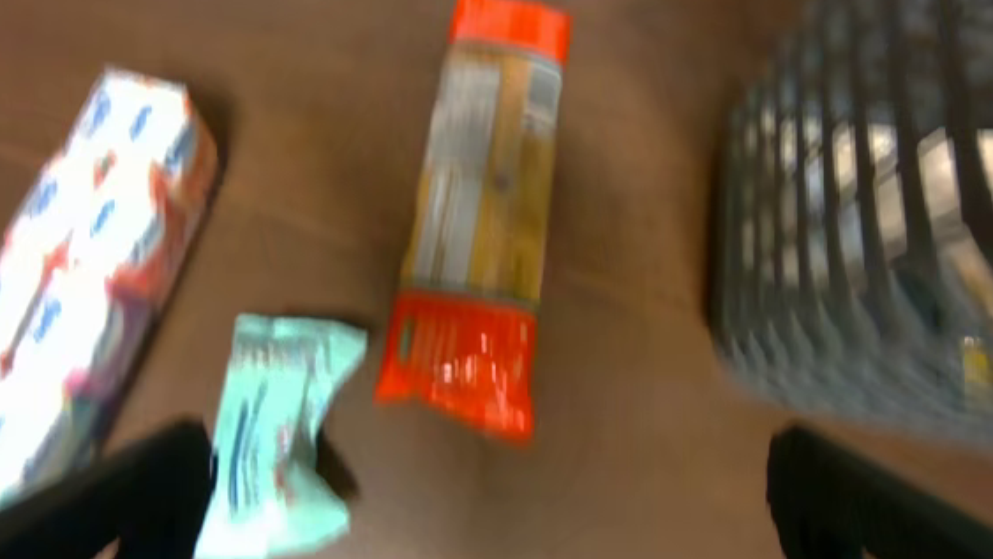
How far left or right of the fingertips is the red pasta package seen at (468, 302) (centimeters)?
1.2cm to the left
What is the full left/right, up/down, forward/back move of the jaws toward the mint packet?
(A) 10.0cm to the left, 15.7cm up, 11.4cm forward (B) 10.0cm to the left, 15.7cm down, 11.4cm forward (C) 10.0cm to the right, 15.7cm down, 11.4cm forward (D) 10.0cm to the right, 15.7cm up, 11.4cm forward
(B) 10.0cm to the left, 15.7cm down, 11.4cm forward
How far forward until the jaws are level with the red pasta package?
(A) 21.7cm (B) 5.4cm (C) 10.9cm (D) 2.7cm
(A) 21.7cm
